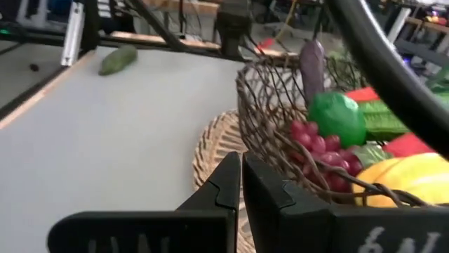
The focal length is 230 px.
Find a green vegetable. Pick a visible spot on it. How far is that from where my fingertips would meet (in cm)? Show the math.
Where the fingertips would meet: at (245, 163), depth ≈ 10.9 cm
Green vegetable: at (117, 59), depth ≈ 49.0 cm
Ahead = object depth - fingertip depth = 49.0 - 10.9 = 38.1 cm
Right of the fingertips ≈ -23.9 cm
Down from the fingertips ≈ -16.0 cm
Total distance = √(ahead² + right² + down²) = √(38.1² + (-23.9)² + (-16.0)²) = 47.7 cm
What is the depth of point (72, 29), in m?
0.507
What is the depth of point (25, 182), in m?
0.244
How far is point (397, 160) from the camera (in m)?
0.217
